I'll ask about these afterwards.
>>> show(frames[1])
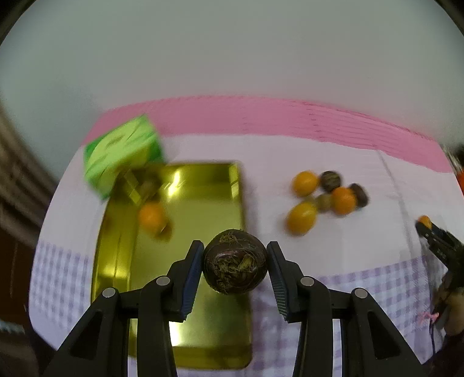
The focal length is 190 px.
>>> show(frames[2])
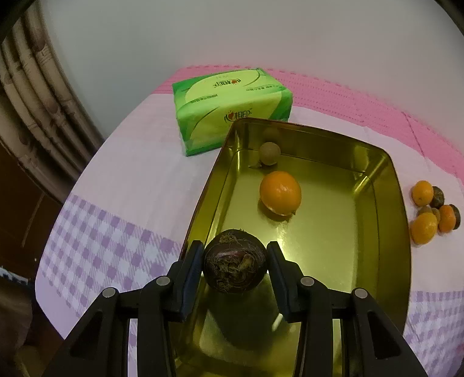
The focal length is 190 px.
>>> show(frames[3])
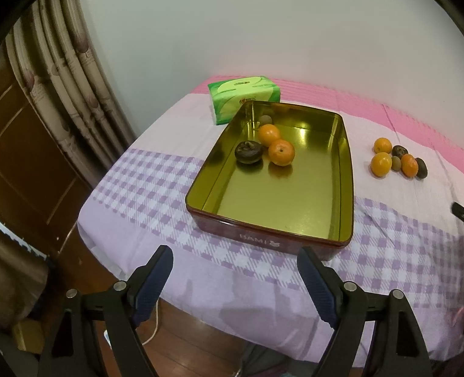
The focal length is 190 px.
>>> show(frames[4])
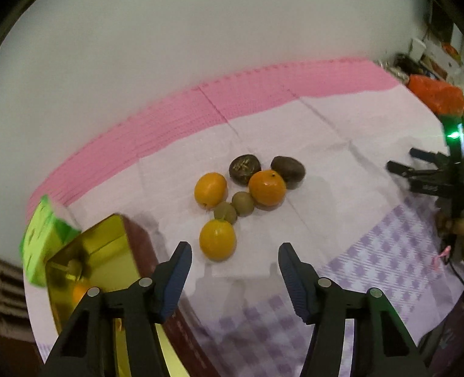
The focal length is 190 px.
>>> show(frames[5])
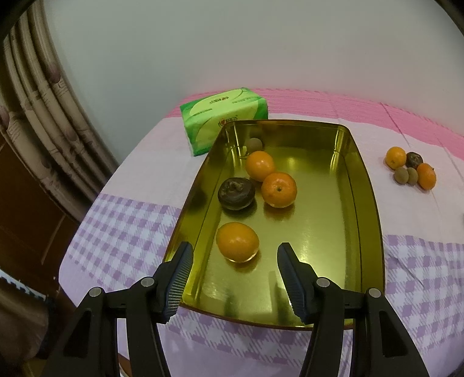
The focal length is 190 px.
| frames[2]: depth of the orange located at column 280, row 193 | 15.4 centimetres |
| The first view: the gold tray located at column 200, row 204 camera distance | 25.7 centimetres |
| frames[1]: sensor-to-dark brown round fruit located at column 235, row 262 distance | 9.6 centimetres |
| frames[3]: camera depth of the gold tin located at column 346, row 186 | 20.5 centimetres |
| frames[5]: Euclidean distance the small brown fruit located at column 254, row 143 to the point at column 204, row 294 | 20.5 centimetres |
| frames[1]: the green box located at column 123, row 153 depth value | 23.8 centimetres |
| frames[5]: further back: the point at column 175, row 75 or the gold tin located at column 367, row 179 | the point at column 175, row 75 |
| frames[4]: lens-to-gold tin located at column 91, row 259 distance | 19.6 centimetres |
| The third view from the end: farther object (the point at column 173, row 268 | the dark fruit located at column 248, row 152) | the dark fruit located at column 248, row 152 |
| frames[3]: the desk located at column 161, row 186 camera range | 28.1 centimetres |
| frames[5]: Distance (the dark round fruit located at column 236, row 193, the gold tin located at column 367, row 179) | 14.1 centimetres |
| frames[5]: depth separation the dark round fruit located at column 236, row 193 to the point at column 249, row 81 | 25.1 centimetres |
